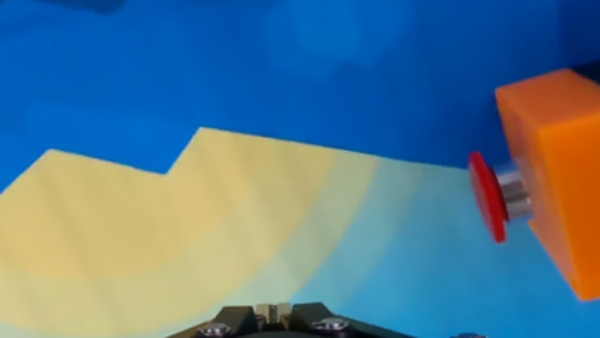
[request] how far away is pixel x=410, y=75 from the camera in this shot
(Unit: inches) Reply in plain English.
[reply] Pixel x=410, y=75 has a depth from the camera of 12.6 inches.
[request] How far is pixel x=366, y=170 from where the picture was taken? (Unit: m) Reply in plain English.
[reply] Pixel x=366, y=170 has a depth from the camera of 0.336 meters.
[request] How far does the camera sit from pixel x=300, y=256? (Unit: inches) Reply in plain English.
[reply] Pixel x=300, y=256 sits 13.9 inches from the camera.
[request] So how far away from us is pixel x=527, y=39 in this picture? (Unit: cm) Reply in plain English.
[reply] The depth of pixel x=527, y=39 is 31.1 centimeters.
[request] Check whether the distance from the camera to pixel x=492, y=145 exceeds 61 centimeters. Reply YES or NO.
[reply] NO
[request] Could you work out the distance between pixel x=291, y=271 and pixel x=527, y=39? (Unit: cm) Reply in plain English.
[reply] The real-world distance between pixel x=291, y=271 and pixel x=527, y=39 is approximately 16.4 centimeters.
